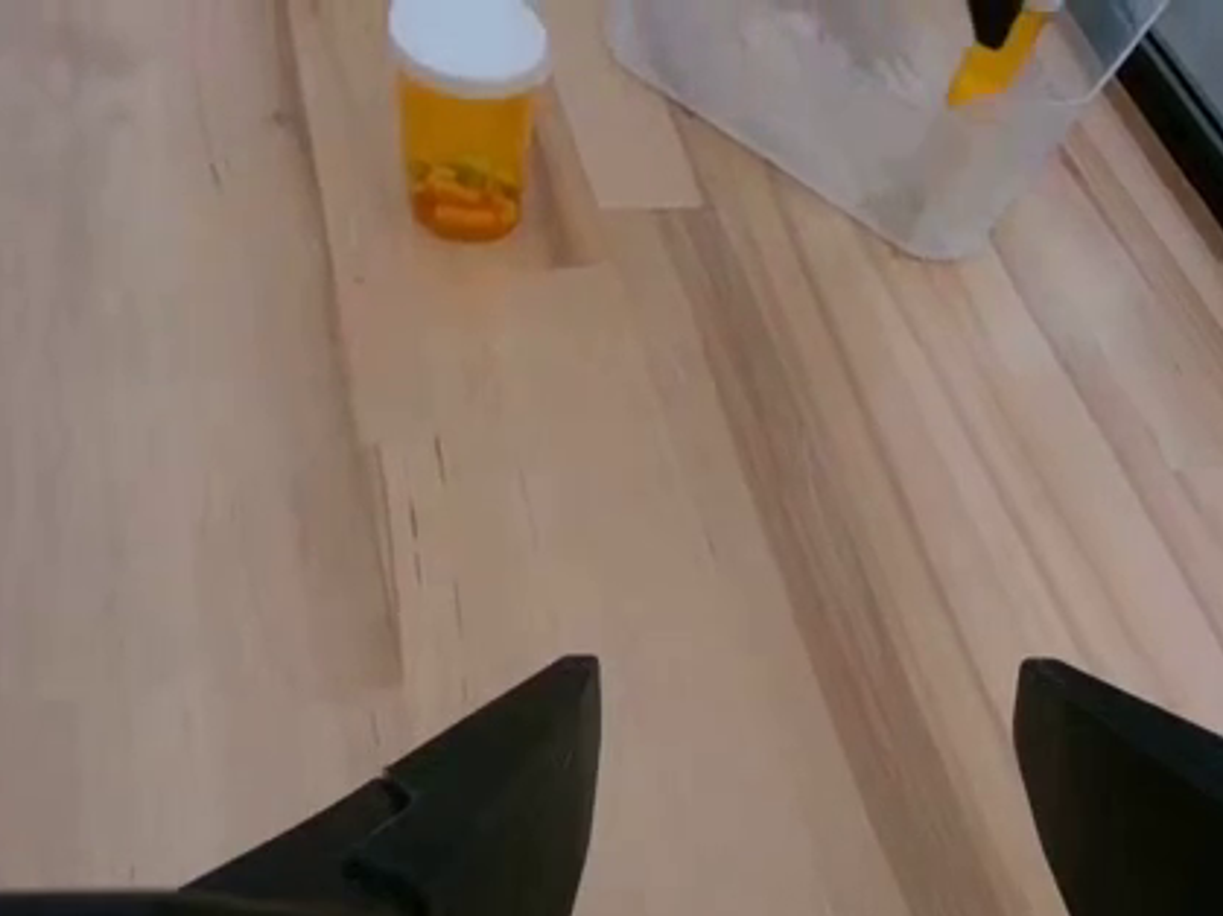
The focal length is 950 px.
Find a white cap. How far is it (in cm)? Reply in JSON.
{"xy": [456, 45], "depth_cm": 27.0}
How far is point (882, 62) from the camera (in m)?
0.43
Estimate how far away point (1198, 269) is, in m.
0.42
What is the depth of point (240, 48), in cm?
33.9
